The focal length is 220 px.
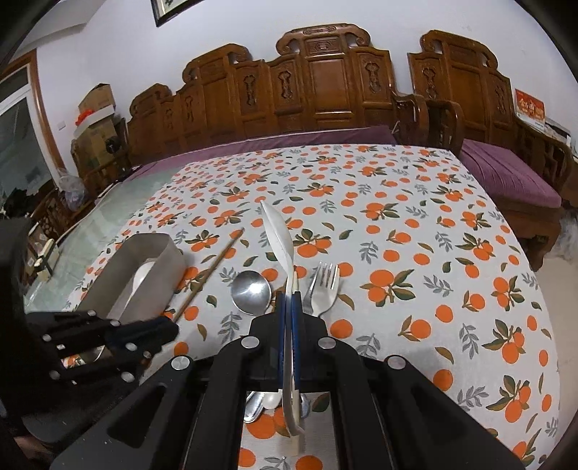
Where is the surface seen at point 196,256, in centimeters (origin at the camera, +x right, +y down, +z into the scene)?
(-13.7, 1.9, 31.6)

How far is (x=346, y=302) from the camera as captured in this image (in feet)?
0.710

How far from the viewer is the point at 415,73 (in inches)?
30.01

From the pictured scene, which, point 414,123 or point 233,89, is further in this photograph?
point 233,89

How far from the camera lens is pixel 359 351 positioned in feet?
0.574

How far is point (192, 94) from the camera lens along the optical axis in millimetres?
1175

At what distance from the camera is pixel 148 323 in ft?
0.459

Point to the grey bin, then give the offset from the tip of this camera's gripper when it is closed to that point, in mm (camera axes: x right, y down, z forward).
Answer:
(159, 275), offset (-160, 2, 113)

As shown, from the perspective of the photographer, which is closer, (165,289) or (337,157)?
(165,289)

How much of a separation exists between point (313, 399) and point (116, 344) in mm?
157

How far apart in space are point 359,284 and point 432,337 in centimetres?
9.9

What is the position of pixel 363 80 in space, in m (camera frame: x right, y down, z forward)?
(0.397, -0.853, 0.884)

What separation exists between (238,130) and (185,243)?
113.0 cm

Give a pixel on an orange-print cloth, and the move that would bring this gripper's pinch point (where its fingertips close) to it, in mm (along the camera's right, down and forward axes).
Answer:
(415,253), offset (157, -25, 112)

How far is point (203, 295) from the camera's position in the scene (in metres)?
0.257

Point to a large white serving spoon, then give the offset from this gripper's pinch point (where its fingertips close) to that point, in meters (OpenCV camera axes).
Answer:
(276, 231), offset (-0.008, -0.045, 0.022)

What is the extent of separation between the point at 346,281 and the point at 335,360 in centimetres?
17.3

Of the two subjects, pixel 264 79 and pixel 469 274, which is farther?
pixel 264 79

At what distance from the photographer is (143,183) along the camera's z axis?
719 millimetres

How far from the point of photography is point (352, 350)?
74mm
